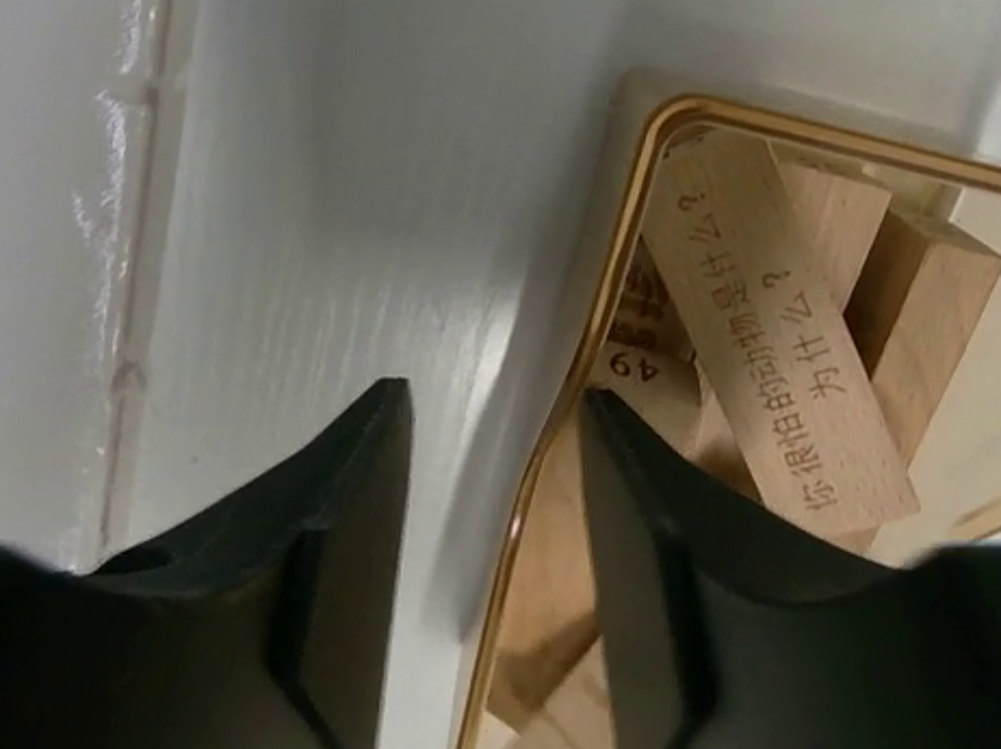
Q1. Guess the length of the wood block at (x=774, y=345). (Unit: centimeters) Round it.
A1. roughly 8 centimetres

Q2. Range to the wood block at (x=774, y=345)? (Unit: centimeters) Round it.
A2. roughly 14 centimetres

